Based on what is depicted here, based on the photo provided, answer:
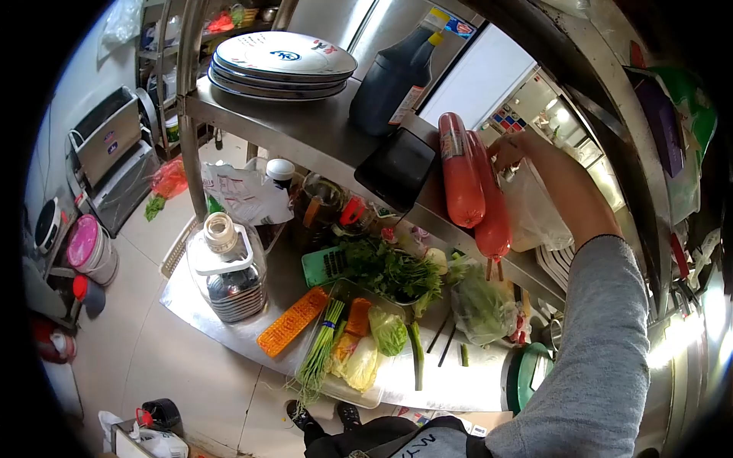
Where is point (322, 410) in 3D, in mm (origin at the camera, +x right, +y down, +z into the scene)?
(-394, 1119, 1225)

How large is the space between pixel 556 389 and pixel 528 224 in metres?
0.264

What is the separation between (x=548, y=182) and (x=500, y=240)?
0.376 feet

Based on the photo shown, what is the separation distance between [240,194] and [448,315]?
74.4cm

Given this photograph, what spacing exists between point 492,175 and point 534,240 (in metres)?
0.140

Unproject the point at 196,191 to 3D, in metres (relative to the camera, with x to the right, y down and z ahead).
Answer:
(-0.421, -0.113, 0.405)

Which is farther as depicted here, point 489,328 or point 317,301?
point 489,328

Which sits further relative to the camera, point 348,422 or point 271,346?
point 348,422

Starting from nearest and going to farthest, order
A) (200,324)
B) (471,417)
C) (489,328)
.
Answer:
(200,324) → (489,328) → (471,417)

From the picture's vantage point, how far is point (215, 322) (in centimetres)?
46.8

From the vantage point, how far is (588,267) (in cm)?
15.3

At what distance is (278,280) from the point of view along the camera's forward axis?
63.6 cm

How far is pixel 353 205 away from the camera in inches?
23.80

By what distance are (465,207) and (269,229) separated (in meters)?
0.529

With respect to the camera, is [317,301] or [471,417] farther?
[471,417]

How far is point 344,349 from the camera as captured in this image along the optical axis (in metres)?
0.573

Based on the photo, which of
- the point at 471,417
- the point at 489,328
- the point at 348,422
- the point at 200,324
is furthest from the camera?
the point at 471,417

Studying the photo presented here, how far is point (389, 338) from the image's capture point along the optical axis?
22.21 inches

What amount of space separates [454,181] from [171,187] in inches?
73.69

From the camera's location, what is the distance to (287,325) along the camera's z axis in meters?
0.527

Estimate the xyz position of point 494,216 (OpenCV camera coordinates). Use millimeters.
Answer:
(166, -36, 319)

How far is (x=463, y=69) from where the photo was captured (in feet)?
3.771

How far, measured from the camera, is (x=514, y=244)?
1.224 feet
